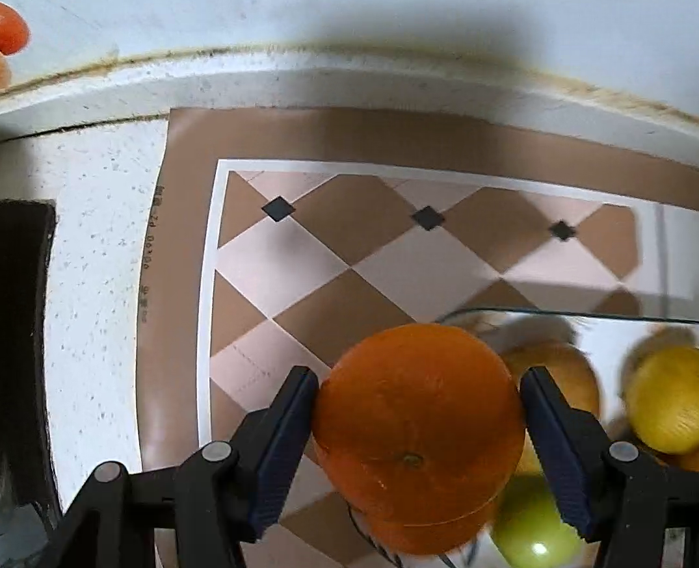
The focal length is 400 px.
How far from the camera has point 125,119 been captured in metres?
0.23

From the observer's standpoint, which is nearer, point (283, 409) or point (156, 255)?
point (283, 409)

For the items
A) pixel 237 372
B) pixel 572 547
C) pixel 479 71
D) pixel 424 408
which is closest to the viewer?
pixel 424 408

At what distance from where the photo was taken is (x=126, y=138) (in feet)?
0.75

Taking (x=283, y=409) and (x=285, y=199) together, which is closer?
(x=283, y=409)

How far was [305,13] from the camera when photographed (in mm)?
156

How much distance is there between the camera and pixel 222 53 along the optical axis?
18.4 centimetres

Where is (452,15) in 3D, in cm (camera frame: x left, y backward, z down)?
(-4.2, -14.8, -12.3)

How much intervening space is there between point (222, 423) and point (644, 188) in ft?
1.02

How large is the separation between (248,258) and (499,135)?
0.17 metres

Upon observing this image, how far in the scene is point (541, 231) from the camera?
0.704 ft

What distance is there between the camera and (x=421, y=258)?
21.5 cm

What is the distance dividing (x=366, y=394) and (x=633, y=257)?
0.22m

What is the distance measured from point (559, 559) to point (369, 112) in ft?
0.88

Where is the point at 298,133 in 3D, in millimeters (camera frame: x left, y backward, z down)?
(32, -223, -88)

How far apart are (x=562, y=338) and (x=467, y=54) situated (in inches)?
6.28

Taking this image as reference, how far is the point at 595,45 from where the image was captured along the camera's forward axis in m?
0.14

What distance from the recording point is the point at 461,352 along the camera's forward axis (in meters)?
0.10

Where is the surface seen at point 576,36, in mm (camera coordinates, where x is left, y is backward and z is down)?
(-104, -141, -121)

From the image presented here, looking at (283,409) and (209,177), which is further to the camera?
(209,177)

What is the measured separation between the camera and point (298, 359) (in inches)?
8.35

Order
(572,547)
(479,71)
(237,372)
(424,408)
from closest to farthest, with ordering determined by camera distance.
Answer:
(424,408), (572,547), (479,71), (237,372)

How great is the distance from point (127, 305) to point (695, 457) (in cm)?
35.3
